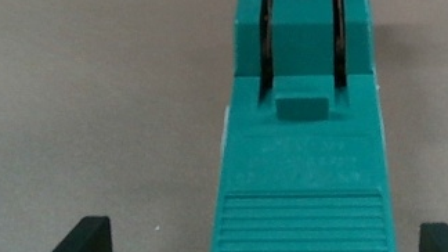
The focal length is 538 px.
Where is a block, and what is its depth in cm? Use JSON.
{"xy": [303, 166], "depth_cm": 13.5}
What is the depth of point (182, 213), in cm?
16.2
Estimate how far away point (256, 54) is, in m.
0.158
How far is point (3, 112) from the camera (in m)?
0.197
